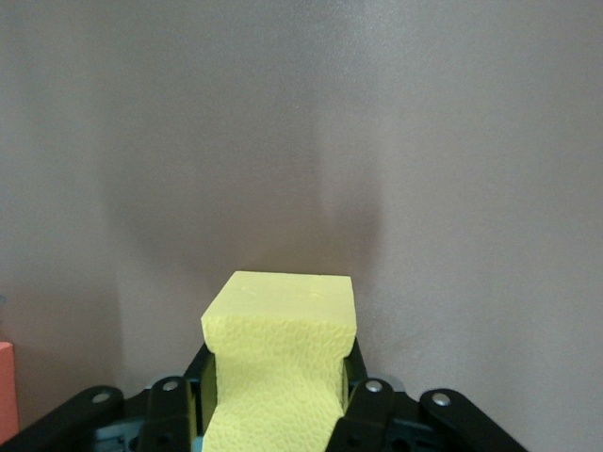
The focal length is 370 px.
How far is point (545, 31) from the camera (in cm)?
17.3
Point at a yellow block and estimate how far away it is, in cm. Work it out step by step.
Pixel: (279, 330)
Edge pixels: (216, 361), (342, 361)
Size in the image = 342 - 216 = 126 px
True size ≈ 4.7 cm
Distance = focal length · true size / size in the image = 370 · 4.7 / 126 = 13.8 cm
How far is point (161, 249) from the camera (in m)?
0.197
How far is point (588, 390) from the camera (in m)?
0.194
